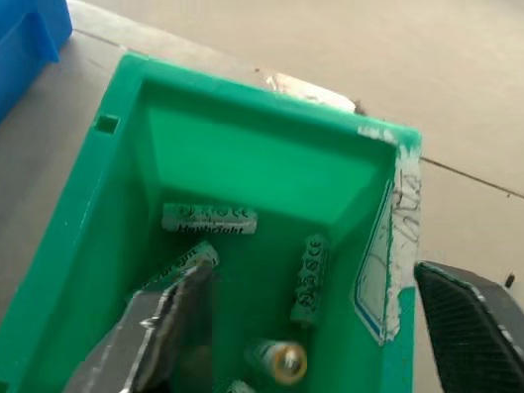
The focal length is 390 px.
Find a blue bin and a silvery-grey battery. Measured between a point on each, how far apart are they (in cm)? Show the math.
Blue bin: pixel (10, 36), depth ≈ 18.2 cm
Silvery-grey battery: pixel (183, 219), depth ≈ 19.0 cm
Gap in the image plane ≈ 11.8 cm
Depth gap = 19.0 - 18.2 = 0.8 cm
Straight-line distance = √(gap in the image plane² + depth gap²) = √(11.8² + 0.8²) = 11.8 cm
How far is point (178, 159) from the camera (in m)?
0.179
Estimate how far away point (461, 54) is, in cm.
28.0
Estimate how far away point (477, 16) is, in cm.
29.8
